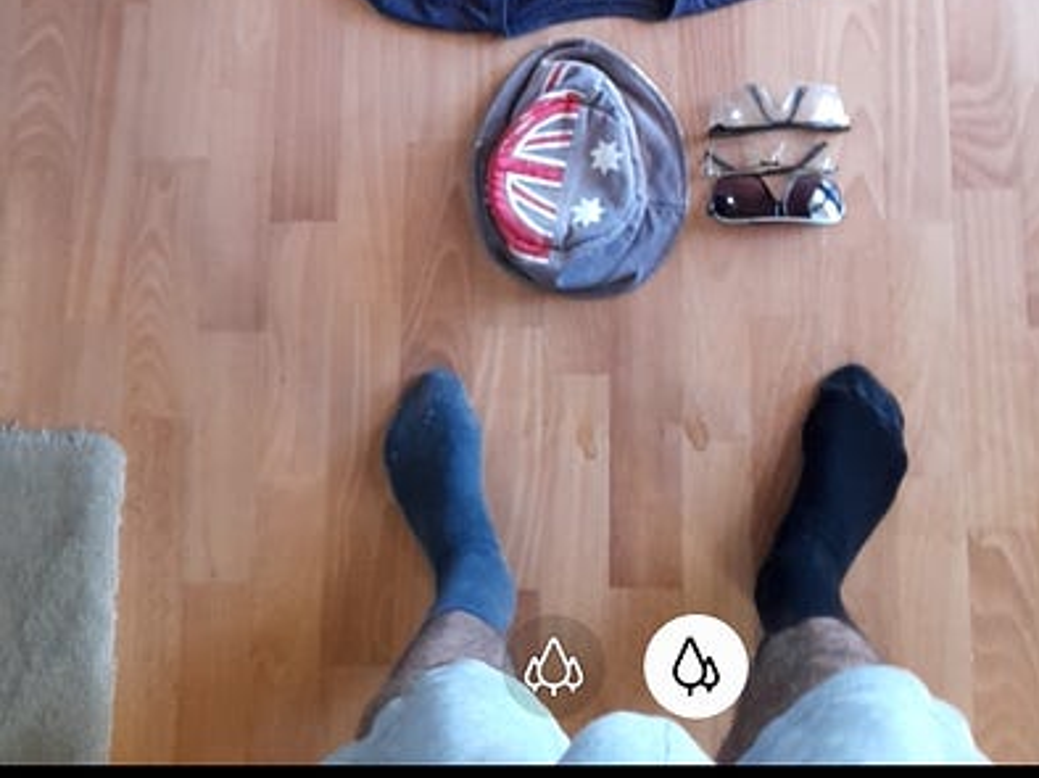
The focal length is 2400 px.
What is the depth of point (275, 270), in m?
2.568
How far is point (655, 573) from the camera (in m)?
2.489
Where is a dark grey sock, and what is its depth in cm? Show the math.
Position in the image: (449, 497)
Edge pixels: (415, 378), (489, 626)
Span in the image = sqrt((489 - 415)^2 + (626 - 378)^2) = 259 px
True span ≈ 26.5 cm
Distance = focal length * true span / span in the image = 2400 * 26.5 / 259 = 245.6 cm
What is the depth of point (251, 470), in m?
2.528
